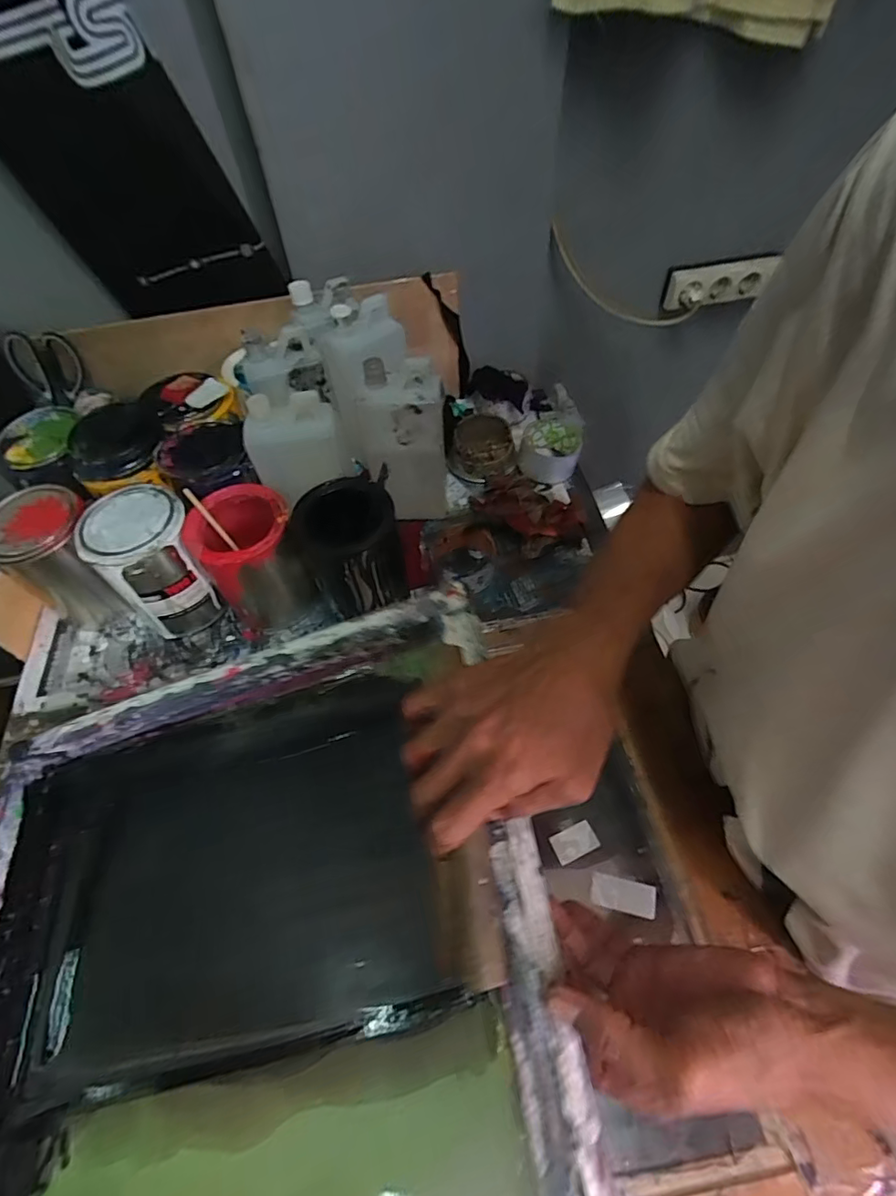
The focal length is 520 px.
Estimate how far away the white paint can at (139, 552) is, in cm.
61.7
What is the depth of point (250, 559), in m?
0.564
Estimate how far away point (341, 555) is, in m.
0.564
